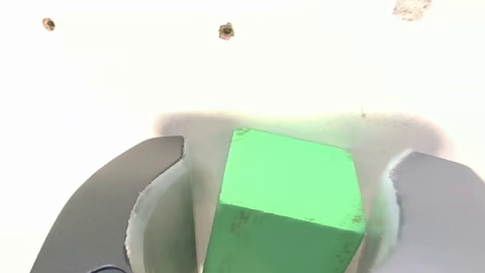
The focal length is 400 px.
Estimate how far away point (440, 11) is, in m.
0.103
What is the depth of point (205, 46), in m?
0.122
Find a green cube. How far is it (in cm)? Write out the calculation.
Location: (288, 221)
Endpoints: (217, 207), (361, 238)
Span in pixels = √((361 − 217)² + (238 − 207)²) = 147 px
Physical span ≈ 3.8 cm
Distance = focal length × physical span ÷ span in pixels = 400 × 3.8 ÷ 147 = 10.3 cm
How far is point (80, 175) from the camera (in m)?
0.168
